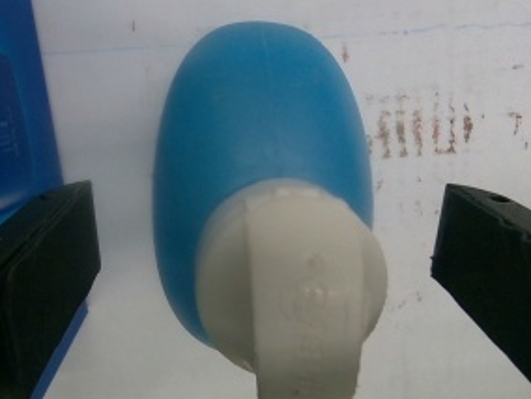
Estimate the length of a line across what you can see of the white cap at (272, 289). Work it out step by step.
Actual size ≈ 3.0 cm
Opposite edges: (197, 289), (386, 289)
Size in pixels = 386 - 197 = 189 px
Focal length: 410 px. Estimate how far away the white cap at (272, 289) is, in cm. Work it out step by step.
Distance from the camera = focal length × actual size / size in pixels = 410 × 3.0 / 189 = 6.5 cm
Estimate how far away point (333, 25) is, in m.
0.241
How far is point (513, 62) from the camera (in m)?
0.254
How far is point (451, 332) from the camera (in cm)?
29.3
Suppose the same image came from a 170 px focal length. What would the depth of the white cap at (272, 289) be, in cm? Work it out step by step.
Distance from the camera = focal length × actual size / size in pixels = 170 × 3.0 / 189 = 2.7 cm
